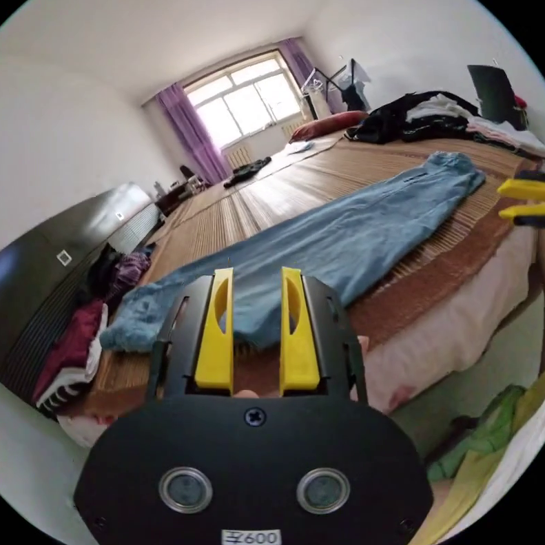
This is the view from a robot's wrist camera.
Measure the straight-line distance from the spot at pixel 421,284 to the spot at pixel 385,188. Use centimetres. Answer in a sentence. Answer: Measured in 3D, the distance from the spot at pixel 421,284 to the spot at pixel 385,188 is 46.1 centimetres.
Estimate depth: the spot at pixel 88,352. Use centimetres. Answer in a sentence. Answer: The spot at pixel 88,352 lies at roughly 51.5 centimetres from the camera.
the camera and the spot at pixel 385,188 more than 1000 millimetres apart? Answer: No.
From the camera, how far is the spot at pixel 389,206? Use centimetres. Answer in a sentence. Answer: The z-distance from the camera to the spot at pixel 389,206 is 54.3 centimetres.
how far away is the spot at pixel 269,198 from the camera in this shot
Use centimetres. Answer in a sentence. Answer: The distance from the camera to the spot at pixel 269,198 is 107.6 centimetres.
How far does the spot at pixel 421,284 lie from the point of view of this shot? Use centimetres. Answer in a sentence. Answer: Looking through the camera, the spot at pixel 421,284 is about 33.9 centimetres away.
